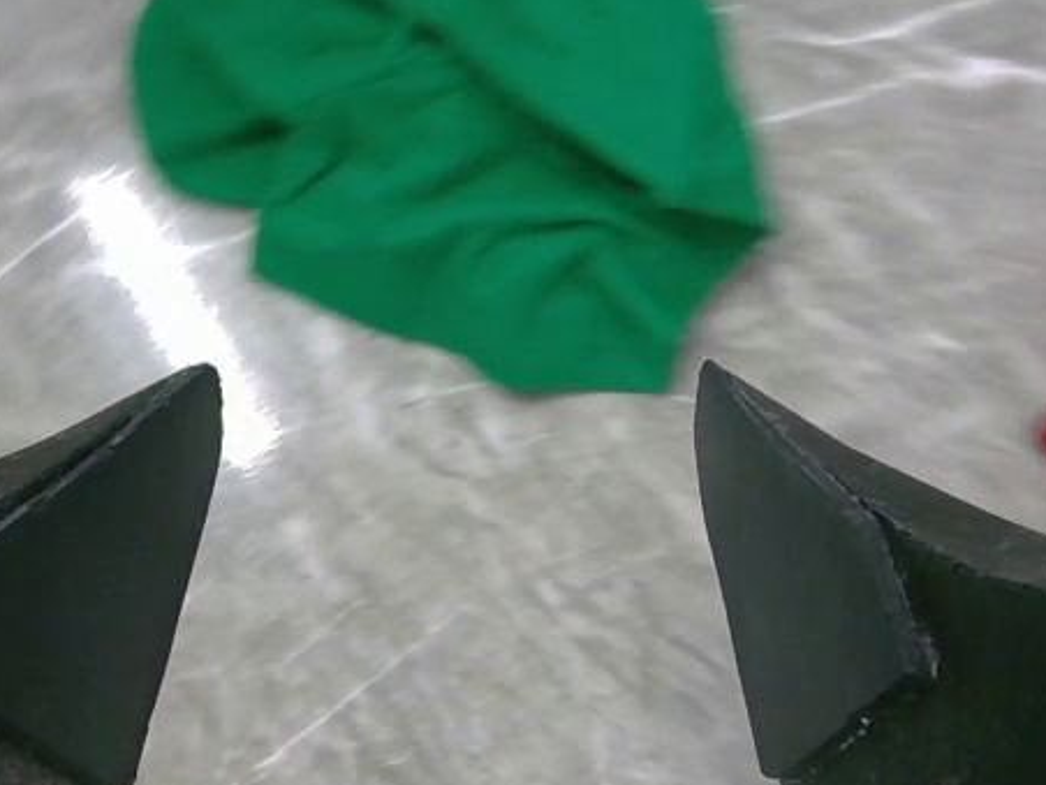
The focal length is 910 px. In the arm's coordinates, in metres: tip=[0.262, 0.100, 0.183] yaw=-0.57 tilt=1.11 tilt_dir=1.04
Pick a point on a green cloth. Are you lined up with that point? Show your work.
Green cloth: at (424, 49)
Spot straight below the gripper: (514, 447)
Offset right in the image ≈ -0.025 m
Offset up in the image ≈ 0.122 m
Image right, in the arm's axes = (cos(yaw), sin(yaw)) = (cos(-0.57), sin(-0.57)) = (0.842, -0.540)
Image up, in the arm's axes = (-sin(yaw), cos(yaw)) = (0.540, 0.842)
Move = offset right · image right + offset up · image up = -0.025 · (0.842, -0.540) + 0.122 · (0.540, 0.842) = (0.045, 0.116) m
Goal = tip + move = (0.262, 0.100) + (0.045, 0.116) = (0.307, 0.216) m
Length of the move = √(0.045² + 0.116²) = 0.124 m
Lined up (within 0.02 m)? 0.124 ≥ 0.02, so no
